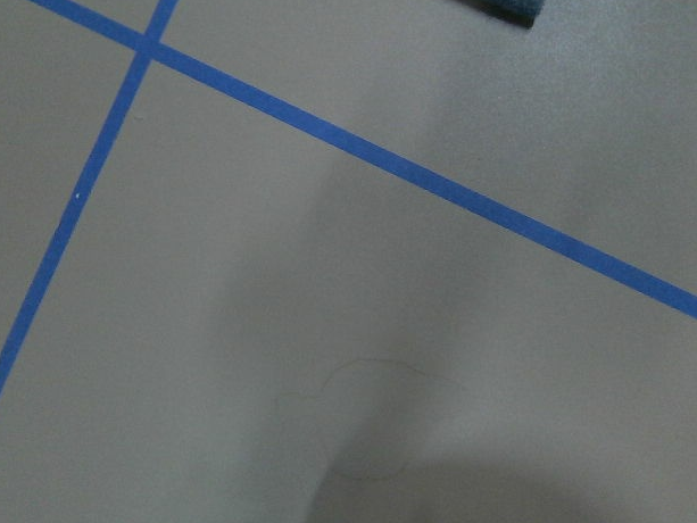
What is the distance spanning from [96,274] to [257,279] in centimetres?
9.5

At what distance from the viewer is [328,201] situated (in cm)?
28.1

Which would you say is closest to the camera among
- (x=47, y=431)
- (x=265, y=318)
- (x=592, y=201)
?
(x=592, y=201)

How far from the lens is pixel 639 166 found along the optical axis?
258 millimetres

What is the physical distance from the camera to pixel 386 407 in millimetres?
281

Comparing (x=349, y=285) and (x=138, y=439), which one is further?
(x=138, y=439)

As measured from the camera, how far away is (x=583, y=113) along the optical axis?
0.261 meters

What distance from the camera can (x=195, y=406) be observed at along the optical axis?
0.296m

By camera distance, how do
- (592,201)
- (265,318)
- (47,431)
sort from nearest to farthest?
(592,201) → (265,318) → (47,431)

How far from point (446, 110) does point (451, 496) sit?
7.96 inches

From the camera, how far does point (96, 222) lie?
0.984 feet

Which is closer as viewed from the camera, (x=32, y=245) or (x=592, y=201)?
(x=592, y=201)

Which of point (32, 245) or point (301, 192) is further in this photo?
point (32, 245)

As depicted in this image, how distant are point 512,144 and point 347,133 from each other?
0.085m

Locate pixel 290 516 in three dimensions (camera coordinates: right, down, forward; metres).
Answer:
(-0.032, 0.141, 0.291)

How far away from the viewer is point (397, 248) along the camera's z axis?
0.277 m

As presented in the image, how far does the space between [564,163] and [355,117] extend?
10.9 cm

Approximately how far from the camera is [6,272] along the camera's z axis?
0.310m

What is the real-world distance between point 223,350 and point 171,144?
11.8 cm

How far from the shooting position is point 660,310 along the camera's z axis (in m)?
0.260

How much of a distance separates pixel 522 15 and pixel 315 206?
0.468 ft

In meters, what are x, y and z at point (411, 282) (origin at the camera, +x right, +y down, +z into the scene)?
(0.033, 0.011, 0.277)

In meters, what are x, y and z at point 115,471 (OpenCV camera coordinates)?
(-0.134, 0.121, 0.304)
